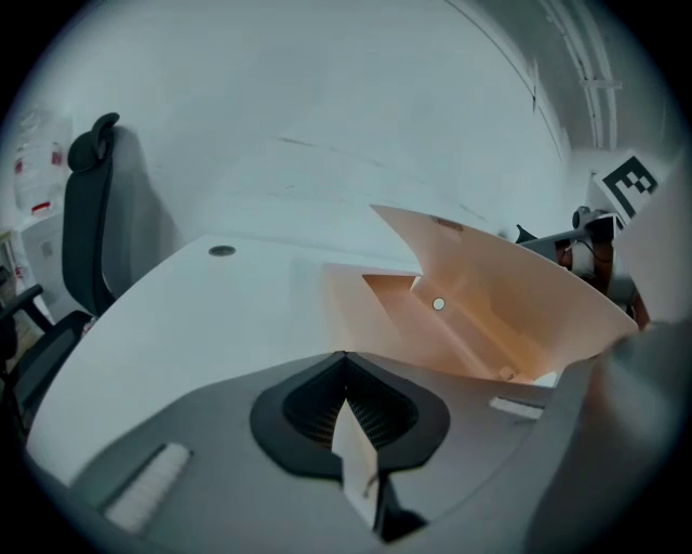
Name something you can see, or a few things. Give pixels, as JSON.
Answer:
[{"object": "small round snap", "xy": [438, 304]}]

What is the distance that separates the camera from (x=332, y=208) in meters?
0.49

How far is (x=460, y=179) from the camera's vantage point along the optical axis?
21.03 inches

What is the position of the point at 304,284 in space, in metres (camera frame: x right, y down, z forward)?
(-0.087, 0.022, 0.336)

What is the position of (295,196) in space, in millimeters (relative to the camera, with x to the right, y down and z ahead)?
(-148, -230, 448)

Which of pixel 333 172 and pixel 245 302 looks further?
pixel 333 172

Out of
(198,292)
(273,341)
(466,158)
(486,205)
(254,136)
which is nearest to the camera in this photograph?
(273,341)

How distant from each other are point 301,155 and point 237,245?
31.2 cm

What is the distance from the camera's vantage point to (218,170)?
35.1cm

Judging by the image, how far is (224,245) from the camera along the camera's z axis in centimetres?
38.3

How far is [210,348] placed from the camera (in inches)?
6.01

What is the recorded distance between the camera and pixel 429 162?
0.48 metres

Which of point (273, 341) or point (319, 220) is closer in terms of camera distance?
point (273, 341)

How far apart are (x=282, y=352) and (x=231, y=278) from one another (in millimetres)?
190

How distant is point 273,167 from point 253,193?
0.308 feet

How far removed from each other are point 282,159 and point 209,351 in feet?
1.57

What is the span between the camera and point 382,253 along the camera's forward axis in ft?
2.01

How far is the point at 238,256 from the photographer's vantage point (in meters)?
0.35
